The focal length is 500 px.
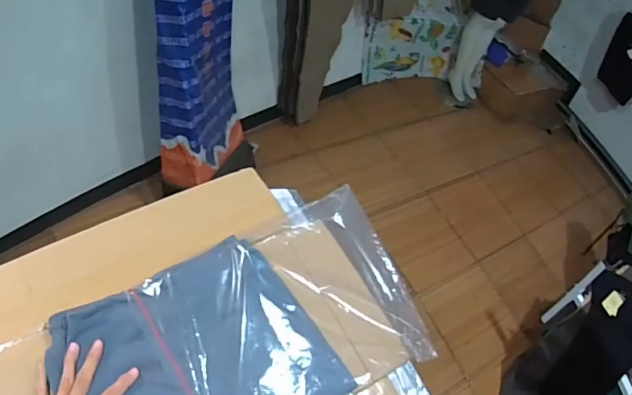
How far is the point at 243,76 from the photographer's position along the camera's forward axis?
6.481 ft

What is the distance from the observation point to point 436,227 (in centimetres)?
211.9

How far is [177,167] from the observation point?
173.9 centimetres

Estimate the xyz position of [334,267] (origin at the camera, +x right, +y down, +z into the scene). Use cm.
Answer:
(2.7, 9.9, 71.2)

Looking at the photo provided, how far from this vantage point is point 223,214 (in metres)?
0.706

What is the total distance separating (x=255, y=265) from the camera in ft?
2.073

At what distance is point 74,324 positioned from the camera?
539 millimetres

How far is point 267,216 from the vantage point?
0.721m

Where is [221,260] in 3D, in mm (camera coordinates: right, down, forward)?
(-122, 82, 624)

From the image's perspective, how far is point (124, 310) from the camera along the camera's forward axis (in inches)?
22.11

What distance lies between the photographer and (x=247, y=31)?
6.326ft
